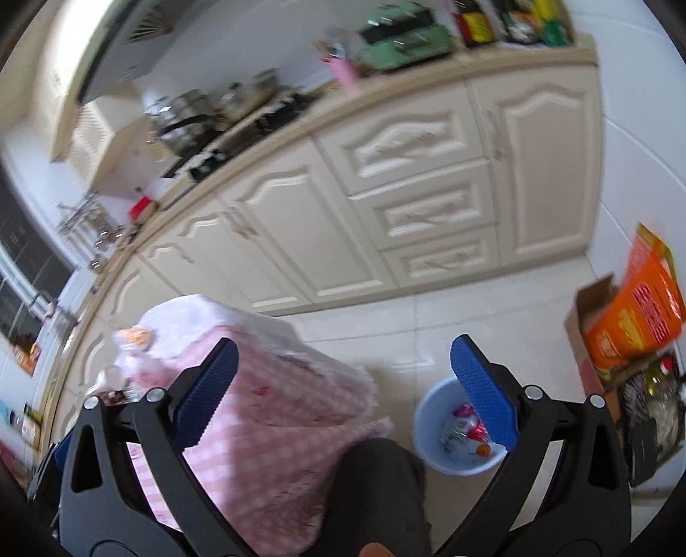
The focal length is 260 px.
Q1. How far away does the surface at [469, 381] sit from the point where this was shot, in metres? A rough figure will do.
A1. 0.09 metres

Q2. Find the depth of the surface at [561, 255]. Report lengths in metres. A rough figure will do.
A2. 0.77 metres

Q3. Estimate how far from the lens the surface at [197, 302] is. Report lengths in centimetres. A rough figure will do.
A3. 38 centimetres

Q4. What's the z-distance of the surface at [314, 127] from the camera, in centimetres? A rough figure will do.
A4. 59 centimetres

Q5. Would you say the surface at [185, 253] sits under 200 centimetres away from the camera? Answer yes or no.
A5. yes

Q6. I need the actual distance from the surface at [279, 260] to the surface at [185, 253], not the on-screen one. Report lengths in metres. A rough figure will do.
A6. 0.48 metres

